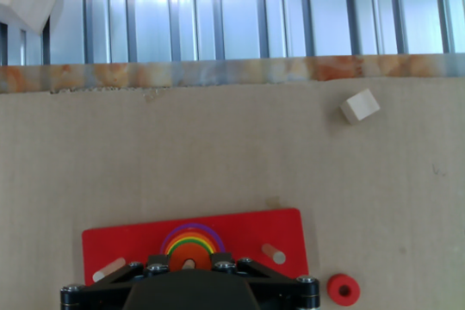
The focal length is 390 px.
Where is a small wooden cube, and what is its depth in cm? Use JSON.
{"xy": [360, 106], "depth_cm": 31.6}
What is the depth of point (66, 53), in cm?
36.0
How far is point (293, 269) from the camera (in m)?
0.312
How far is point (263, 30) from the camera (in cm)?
35.5
